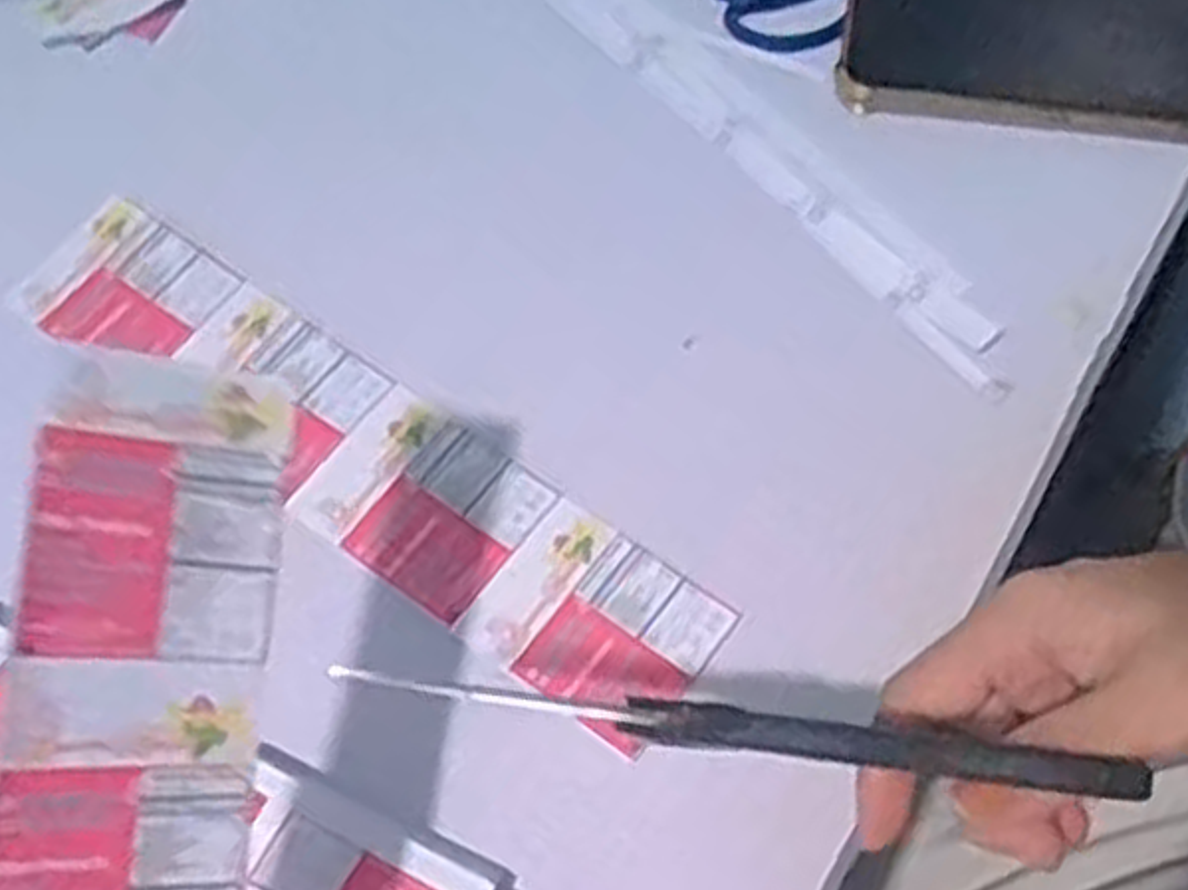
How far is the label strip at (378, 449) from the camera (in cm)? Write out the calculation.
Opposite edges: (72, 231), (684, 689)
Real span: about 26.2 cm
Span in the image = sqrt((684 - 72)^2 + (689 - 231)^2) = 764 px
Focal length: about 1430 px
Distance from the camera = focal length * real span / span in the image = 1430 * 26.2 / 764 = 49.0 cm
